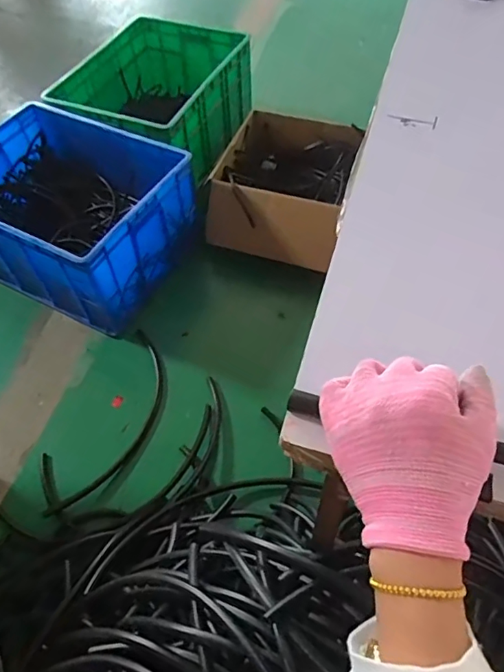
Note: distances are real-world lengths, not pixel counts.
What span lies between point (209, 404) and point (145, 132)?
70.7 cm

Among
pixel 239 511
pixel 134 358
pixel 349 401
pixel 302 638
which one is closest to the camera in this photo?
pixel 349 401

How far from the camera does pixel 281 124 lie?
4.714ft

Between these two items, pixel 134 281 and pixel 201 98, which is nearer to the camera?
pixel 134 281

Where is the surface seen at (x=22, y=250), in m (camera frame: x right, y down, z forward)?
(-0.514, -0.192, 1.147)

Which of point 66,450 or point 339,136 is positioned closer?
point 66,450

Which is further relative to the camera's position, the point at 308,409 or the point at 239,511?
the point at 239,511

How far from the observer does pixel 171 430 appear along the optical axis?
1081 millimetres

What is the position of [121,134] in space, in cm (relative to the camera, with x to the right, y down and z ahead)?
(-32.4, -50.1, 127.7)

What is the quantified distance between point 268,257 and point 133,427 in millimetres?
519

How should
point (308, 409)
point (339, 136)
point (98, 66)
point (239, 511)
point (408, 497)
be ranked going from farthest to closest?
1. point (98, 66)
2. point (339, 136)
3. point (239, 511)
4. point (308, 409)
5. point (408, 497)

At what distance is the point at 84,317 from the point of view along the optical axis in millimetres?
1272

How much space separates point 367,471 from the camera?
0.30 meters

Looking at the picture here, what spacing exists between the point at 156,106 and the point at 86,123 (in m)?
0.51

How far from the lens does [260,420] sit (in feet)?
3.52

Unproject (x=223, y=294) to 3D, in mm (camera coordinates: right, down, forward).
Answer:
(-71, -103, 1276)

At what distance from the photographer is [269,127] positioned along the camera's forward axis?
1.44m

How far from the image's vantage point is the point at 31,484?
101.3 cm

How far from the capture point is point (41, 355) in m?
1.22

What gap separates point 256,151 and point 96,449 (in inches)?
35.54

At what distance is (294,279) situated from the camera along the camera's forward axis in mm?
1262

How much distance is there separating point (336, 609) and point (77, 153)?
50.39 inches

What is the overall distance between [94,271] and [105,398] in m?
0.28
